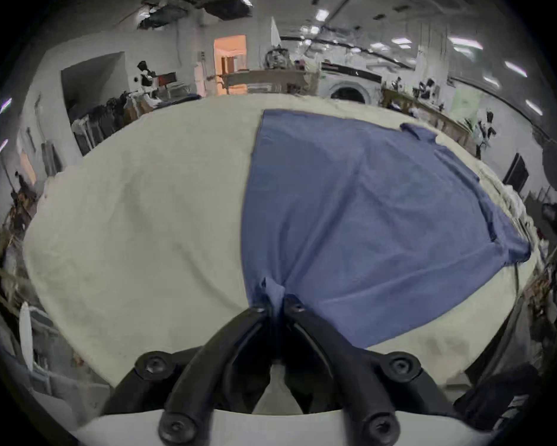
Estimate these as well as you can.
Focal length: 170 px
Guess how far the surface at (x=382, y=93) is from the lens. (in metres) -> About 1.07 m.
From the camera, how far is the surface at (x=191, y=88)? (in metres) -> About 3.76 m.
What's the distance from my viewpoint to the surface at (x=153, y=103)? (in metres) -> About 2.16 m.
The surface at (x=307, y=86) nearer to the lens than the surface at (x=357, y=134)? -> No.
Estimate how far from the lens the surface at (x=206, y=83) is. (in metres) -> About 4.18 m.
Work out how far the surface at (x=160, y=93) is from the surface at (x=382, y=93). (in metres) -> About 5.52 m.
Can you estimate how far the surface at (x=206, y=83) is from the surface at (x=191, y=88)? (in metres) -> About 0.77 m.
